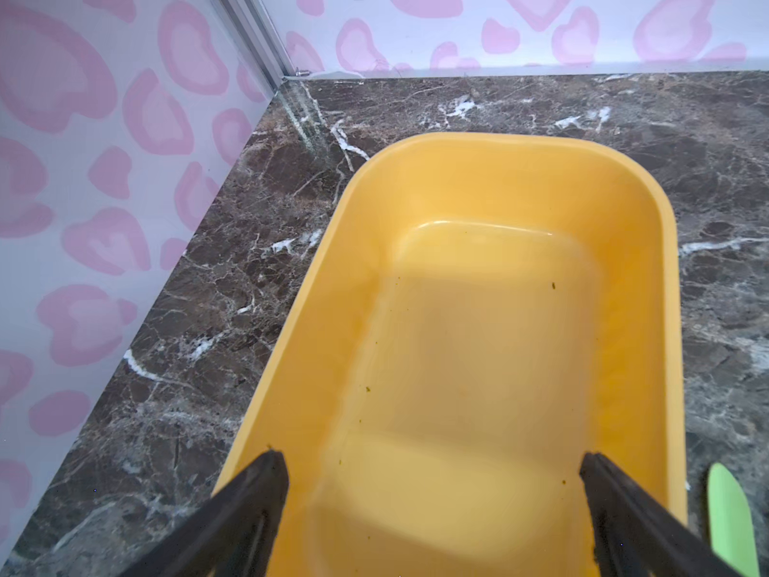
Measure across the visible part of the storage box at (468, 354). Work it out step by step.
Actual size ≈ 16.7 cm
Edges: (272, 354), (681, 354)
Size in the image = 681 − 272 = 409 px
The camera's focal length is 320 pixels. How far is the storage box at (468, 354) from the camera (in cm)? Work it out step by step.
Distance from the camera = focal length × actual size ÷ size in the image = 320 × 16.7 ÷ 409 = 13.1 cm
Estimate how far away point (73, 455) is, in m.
0.21
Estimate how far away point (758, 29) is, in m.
0.25
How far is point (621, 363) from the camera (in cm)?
15.8
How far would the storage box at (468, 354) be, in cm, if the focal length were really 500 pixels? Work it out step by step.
Distance from the camera = focal length × actual size ÷ size in the image = 500 × 16.7 ÷ 409 = 20.4 cm
